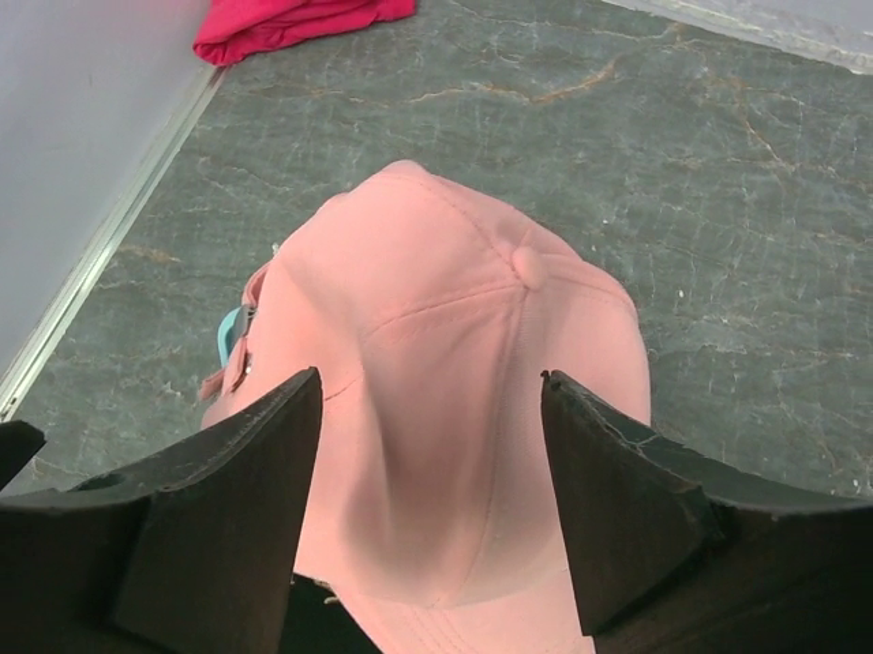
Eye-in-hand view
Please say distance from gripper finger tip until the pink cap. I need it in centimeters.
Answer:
About 2.5 cm.
